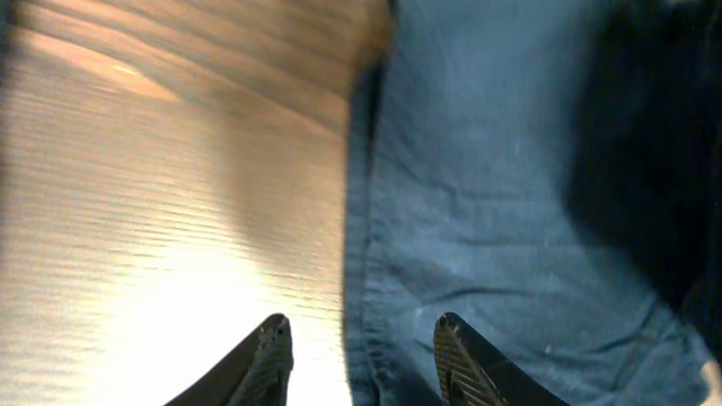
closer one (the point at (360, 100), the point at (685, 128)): The point at (360, 100).
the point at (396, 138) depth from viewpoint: 204 mm.
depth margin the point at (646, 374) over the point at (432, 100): 66 mm.
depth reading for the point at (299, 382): 195 mm.
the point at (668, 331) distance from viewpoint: 282 mm.
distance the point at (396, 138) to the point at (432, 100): 31 mm.
